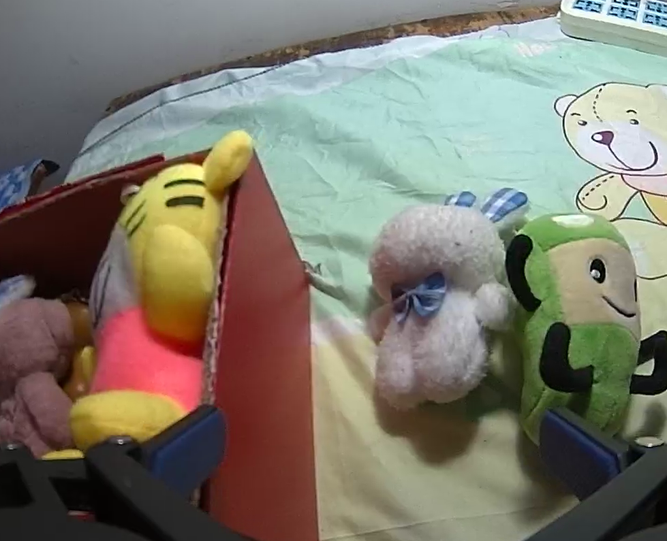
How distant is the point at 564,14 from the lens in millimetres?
479

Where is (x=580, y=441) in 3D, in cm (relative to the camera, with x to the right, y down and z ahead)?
(5.8, 4.1, 10.5)

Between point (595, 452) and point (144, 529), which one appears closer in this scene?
point (144, 529)

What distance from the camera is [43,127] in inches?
27.45

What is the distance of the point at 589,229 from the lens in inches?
9.46

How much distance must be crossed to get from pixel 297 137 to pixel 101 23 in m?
0.369

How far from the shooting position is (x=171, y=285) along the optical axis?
191 mm

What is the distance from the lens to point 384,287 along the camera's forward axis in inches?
11.61

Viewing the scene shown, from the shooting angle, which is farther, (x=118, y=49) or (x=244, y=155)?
(x=118, y=49)

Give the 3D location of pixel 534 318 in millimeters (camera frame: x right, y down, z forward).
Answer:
(99, 24, 236)

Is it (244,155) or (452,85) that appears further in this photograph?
(452,85)

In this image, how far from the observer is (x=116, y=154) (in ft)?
1.818

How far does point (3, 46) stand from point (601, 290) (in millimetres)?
799

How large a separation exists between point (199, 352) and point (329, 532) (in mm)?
132

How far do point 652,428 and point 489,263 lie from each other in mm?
137

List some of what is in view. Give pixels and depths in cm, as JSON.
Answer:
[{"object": "white power strip", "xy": [632, 20], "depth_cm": 43.7}, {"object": "blue bow", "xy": [432, 305], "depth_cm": 26.4}, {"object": "green smiling plush", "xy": [576, 326], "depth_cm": 21.8}, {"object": "mauve plush", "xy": [28, 358], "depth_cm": 26.8}, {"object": "yellow tiger plush", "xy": [161, 284], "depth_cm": 19.1}, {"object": "red box", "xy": [264, 326], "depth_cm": 24.4}]

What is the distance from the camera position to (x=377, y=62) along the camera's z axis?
50.8cm

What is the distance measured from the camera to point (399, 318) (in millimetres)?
285
